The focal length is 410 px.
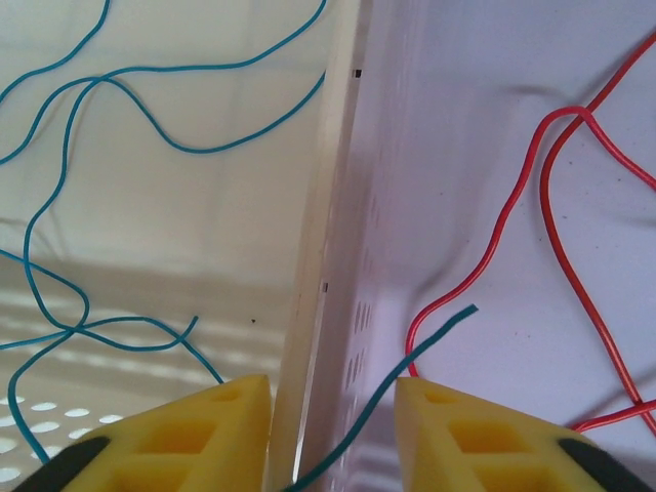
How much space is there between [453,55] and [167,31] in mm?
139

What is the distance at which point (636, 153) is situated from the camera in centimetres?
16.0

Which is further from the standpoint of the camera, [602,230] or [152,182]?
[152,182]

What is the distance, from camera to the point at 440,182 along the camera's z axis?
169mm

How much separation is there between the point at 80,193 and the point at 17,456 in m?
0.12

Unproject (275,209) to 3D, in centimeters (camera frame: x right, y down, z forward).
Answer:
(-2.2, -1.7, 17.9)

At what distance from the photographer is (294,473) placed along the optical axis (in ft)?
0.28

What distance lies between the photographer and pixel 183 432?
7.3 cm

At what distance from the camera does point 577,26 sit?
0.17 meters

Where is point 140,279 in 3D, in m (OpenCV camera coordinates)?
(-0.084, 0.014, 0.183)

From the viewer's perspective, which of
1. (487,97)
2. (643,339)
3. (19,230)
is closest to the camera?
(643,339)

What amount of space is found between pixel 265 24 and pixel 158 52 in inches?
2.19

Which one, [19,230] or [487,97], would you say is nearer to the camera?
[487,97]

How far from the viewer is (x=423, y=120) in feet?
0.57

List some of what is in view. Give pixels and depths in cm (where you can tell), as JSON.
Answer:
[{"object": "red cable", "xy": [546, 195]}, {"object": "white basket", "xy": [205, 204], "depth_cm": 18.4}, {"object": "blue cable", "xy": [441, 333]}, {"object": "lilac basket", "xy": [482, 103], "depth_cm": 17.2}]

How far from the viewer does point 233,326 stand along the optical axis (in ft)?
0.57

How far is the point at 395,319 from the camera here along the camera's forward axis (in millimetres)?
164

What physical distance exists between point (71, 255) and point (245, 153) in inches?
3.78
